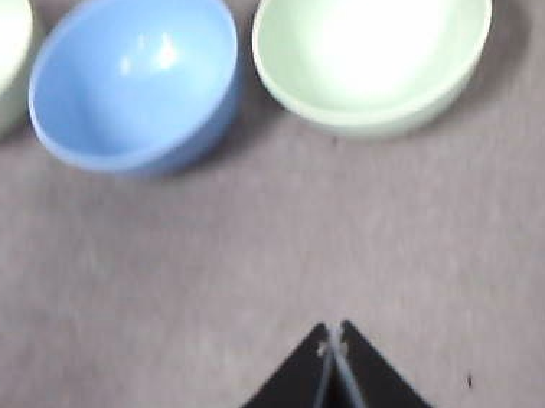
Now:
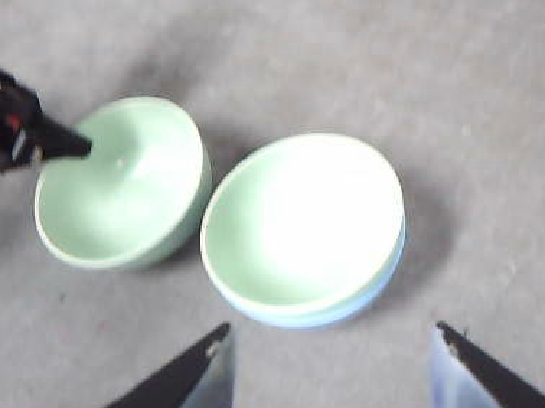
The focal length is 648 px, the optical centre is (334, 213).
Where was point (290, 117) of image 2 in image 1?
out of view
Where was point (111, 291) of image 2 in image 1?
out of view
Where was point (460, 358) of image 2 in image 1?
on the gripper
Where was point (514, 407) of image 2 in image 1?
on the gripper
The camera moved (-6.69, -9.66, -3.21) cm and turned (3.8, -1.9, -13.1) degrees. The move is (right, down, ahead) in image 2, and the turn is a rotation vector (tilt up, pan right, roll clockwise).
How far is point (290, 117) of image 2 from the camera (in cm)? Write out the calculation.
Same point in image 1: out of view, so can't triangulate
Depth by eye ≈ 54.9 cm
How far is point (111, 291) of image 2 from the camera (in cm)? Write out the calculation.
Same point in image 1: out of view, so can't triangulate
Depth by eye ≈ 49.3 cm
